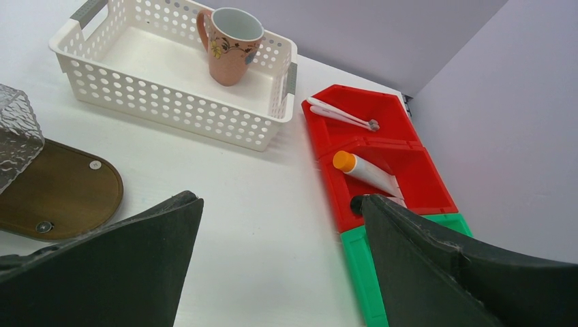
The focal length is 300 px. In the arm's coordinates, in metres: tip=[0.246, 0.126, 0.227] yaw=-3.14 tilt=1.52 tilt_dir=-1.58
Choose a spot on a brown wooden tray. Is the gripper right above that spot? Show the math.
Brown wooden tray: at (61, 199)
Where the gripper would land: (211, 295)
Error right in the picture: about -0.167 m
Error up in the picture: about 0.070 m
Picture right, in the arm's axes = (cos(yaw), sin(yaw)) = (cos(-3.14), sin(-3.14)) = (-1.000, -0.002)
Picture up, in the arm's axes = (-sin(yaw), cos(yaw)) = (0.002, -1.000)
Move = error right * picture right + error up * picture up = -0.167 * (-1.000, -0.002) + 0.070 * (0.002, -1.000) = (0.167, -0.070) m
New position = tip + move = (0.246, 0.126) + (0.167, -0.070) = (0.413, 0.056) m
Length of the move = sqrt(0.167^2 + (-0.070)^2) = 0.181 m
Lined up (within 0.02 m)? 0.181 >= 0.02, so no
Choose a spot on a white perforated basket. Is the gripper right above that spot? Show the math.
White perforated basket: at (169, 92)
Where the gripper would land: (211, 295)
Error right in the picture: about -0.098 m
Error up in the picture: about 0.211 m
Picture right, in the arm's axes = (cos(yaw), sin(yaw)) = (cos(-3.14), sin(-3.14)) = (-1.000, -0.002)
Picture up, in the arm's axes = (-sin(yaw), cos(yaw)) = (0.002, -1.000)
Move = error right * picture right + error up * picture up = -0.098 * (-1.000, -0.002) + 0.211 * (0.002, -1.000) = (0.098, -0.211) m
New position = tip + move = (0.246, 0.126) + (0.098, -0.211) = (0.344, -0.085) m
Length of the move = sqrt(0.098^2 + (-0.211)^2) = 0.233 m
Lined up (within 0.02 m)? 0.233 >= 0.02, so no
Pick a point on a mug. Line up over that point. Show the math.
Mug: at (232, 43)
Where the gripper would land: (211, 295)
Error right in the picture: about -0.036 m, ignoring height (the point only appears right of the landing spot because of the viewpoint)
Error up in the picture: about 0.317 m
Picture right, in the arm's axes = (cos(yaw), sin(yaw)) = (cos(-3.14), sin(-3.14)) = (-1.000, -0.002)
Picture up, in the arm's axes = (-sin(yaw), cos(yaw)) = (0.002, -1.000)
Move = error right * picture right + error up * picture up = -0.036 * (-1.000, -0.002) + 0.317 * (0.002, -1.000) = (0.037, -0.317) m
New position = tip + move = (0.246, 0.126) + (0.037, -0.317) = (0.283, -0.191) m
Length of the move = sqrt(0.037^2 + (-0.317)^2) = 0.319 m
Lined up before the move (within 0.02 m)? 0.319 >= 0.02, so no
